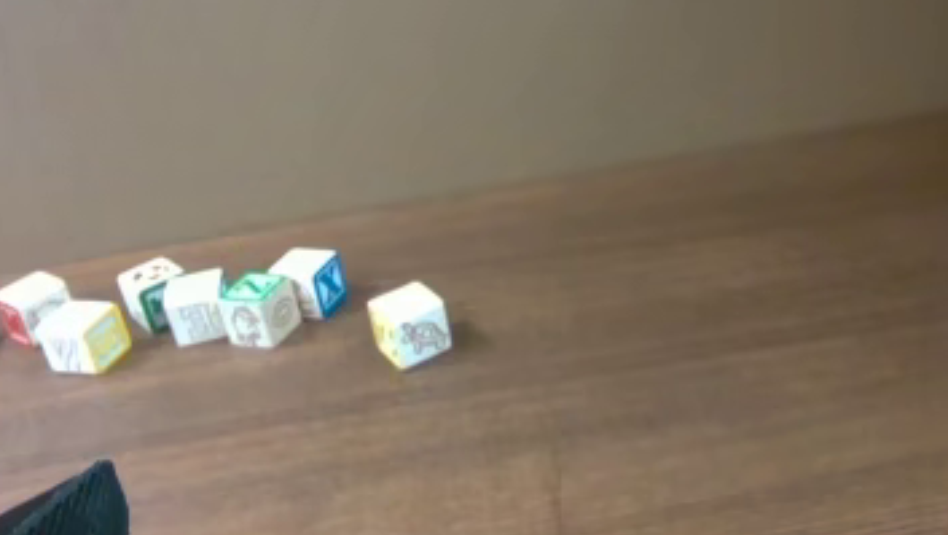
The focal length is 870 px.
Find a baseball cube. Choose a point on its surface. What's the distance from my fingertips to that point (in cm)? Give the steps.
Where the fingertips would meet: at (551, 522), depth ≈ 9.5 cm
Baseball cube: at (409, 313), depth ≈ 44.1 cm
Ahead = object depth - fingertip depth = 44.1 - 9.5 = 34.6 cm
Right of the fingertips ≈ -7.2 cm
Down from the fingertips ≈ 2.1 cm
Straight-line distance = sqrt(ahead^2 + right^2 + down^2) = sqrt(34.6^2 + (-7.2)^2 + 2.1^2) = 35.4 cm
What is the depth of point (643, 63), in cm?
62.3
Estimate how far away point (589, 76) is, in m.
0.620
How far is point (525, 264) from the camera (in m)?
0.535
